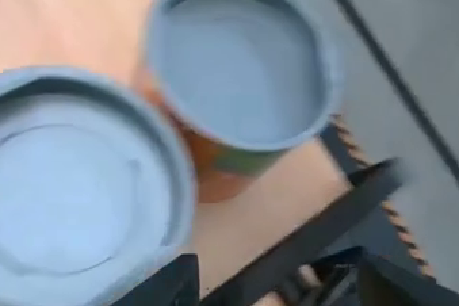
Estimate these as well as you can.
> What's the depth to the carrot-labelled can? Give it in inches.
5.6
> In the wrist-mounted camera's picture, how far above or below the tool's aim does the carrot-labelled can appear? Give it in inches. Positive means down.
-1.8
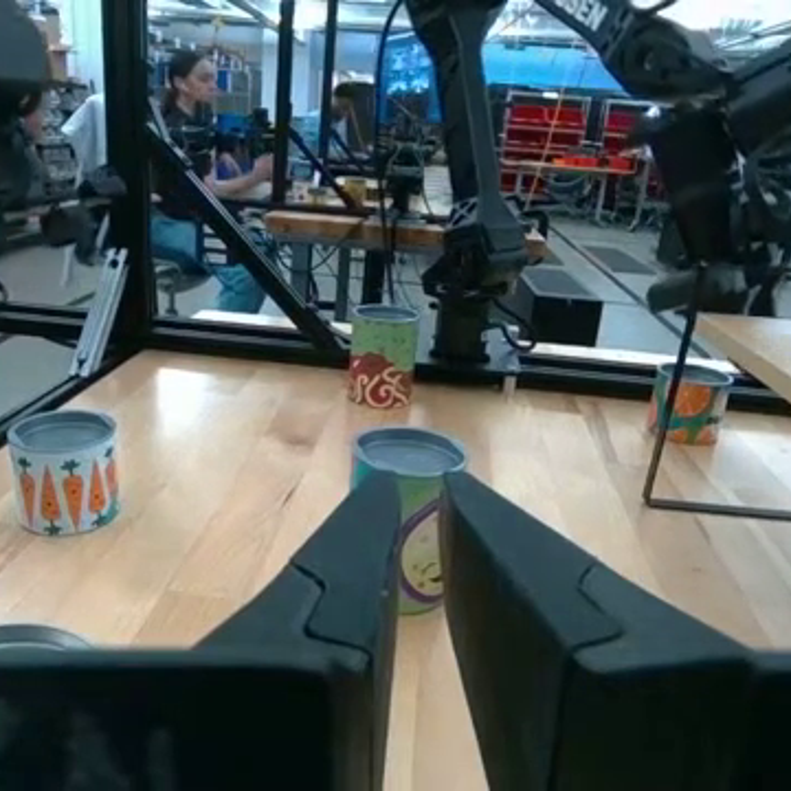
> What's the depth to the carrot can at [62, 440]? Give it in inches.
17.3
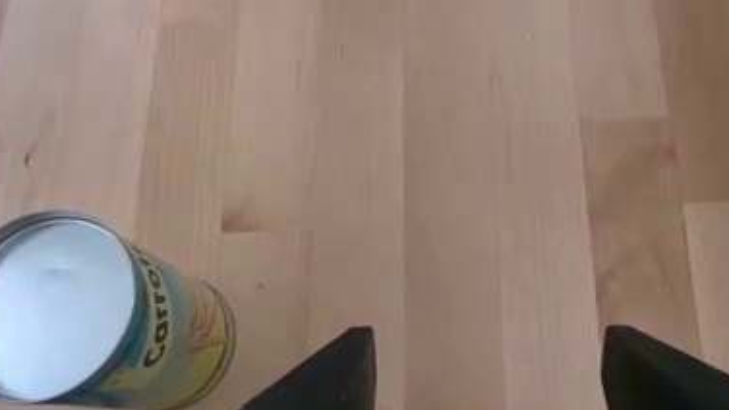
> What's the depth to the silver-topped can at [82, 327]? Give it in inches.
8.4
